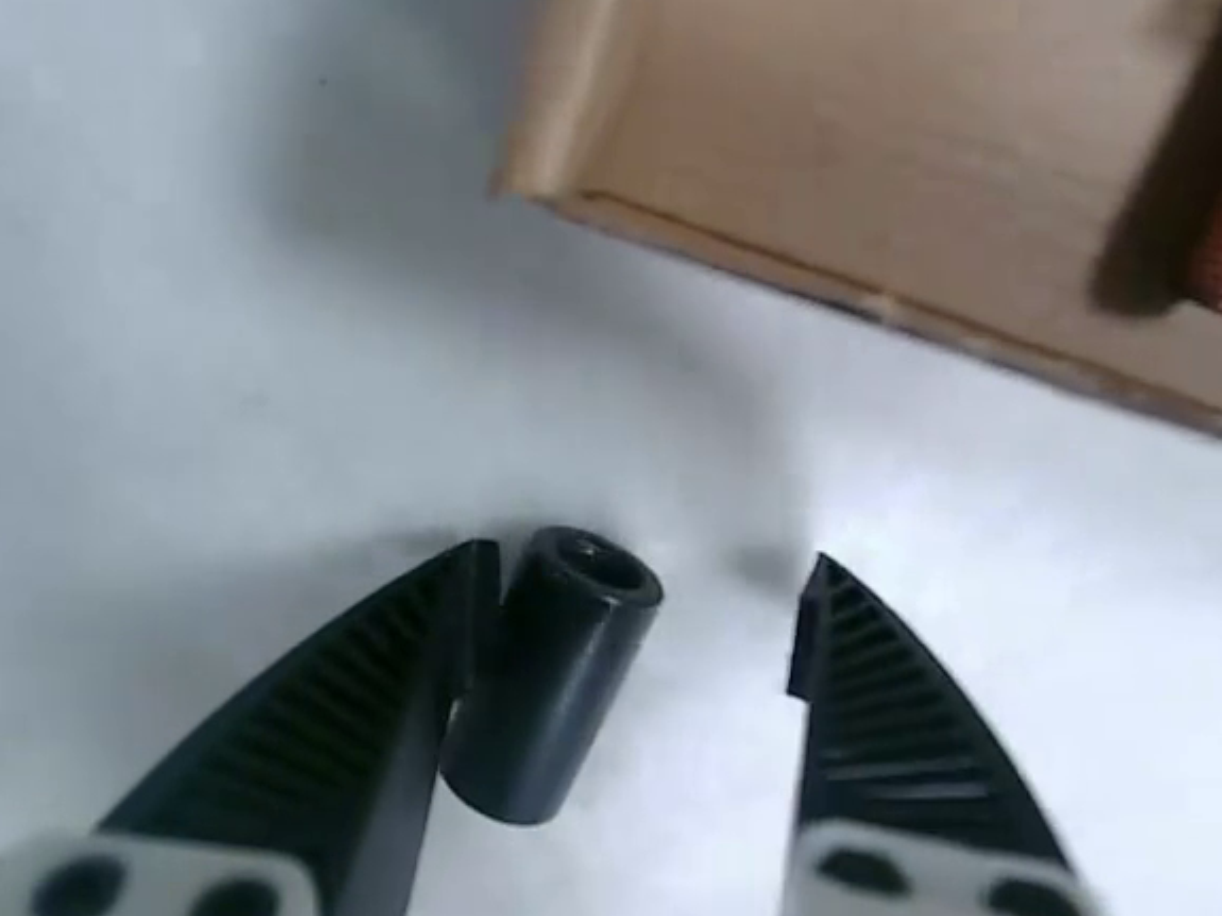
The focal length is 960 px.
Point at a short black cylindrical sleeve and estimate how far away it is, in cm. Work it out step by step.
Pixel: (553, 674)
Opposite edges: (478, 810), (609, 542)
Size in pixels = √((609 − 478)² + (810 − 542)²) = 298 px
True size ≈ 4.0 cm
Distance from the camera = focal length × true size ÷ size in pixels = 960 × 4.0 ÷ 298 = 12.9 cm
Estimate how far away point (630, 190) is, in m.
0.111
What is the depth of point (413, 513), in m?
0.121
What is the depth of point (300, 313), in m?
0.116
